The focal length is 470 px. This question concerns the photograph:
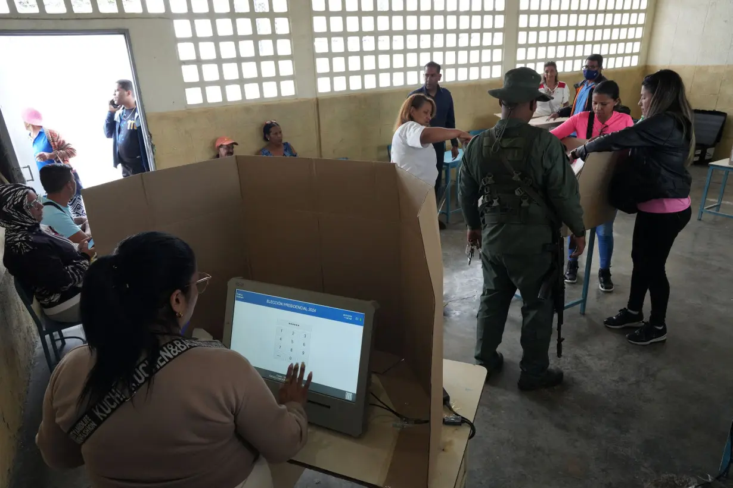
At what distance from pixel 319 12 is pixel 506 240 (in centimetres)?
325

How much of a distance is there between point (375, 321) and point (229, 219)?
65 cm

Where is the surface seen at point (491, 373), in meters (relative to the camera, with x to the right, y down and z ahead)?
(0.65, 0.68, 2.45)

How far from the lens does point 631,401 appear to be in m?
2.24

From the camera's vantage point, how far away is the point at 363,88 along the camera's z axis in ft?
15.7

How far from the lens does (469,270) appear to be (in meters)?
3.68

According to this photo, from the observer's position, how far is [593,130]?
290 centimetres

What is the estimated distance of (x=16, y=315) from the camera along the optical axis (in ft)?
8.49

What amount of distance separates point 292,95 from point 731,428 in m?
3.93

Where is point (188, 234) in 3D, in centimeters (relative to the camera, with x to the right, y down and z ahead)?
(-53, -3, 141)

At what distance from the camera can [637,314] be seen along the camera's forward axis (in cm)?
278

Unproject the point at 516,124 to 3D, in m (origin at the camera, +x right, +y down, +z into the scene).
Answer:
(0.61, -0.49, 1.90)

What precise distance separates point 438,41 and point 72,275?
424 centimetres

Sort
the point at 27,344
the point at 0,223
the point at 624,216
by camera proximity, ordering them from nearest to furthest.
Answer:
the point at 0,223, the point at 27,344, the point at 624,216

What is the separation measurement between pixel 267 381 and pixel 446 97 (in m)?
3.69

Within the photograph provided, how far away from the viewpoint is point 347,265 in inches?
56.4

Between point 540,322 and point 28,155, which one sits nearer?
point 540,322

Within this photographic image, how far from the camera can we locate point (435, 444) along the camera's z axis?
3.26 feet

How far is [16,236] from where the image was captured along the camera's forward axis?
2.17m

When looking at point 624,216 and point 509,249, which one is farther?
point 624,216

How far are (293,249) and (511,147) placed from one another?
3.28ft

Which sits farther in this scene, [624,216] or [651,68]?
[651,68]

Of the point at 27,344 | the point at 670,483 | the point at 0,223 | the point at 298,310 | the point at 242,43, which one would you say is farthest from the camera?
the point at 242,43
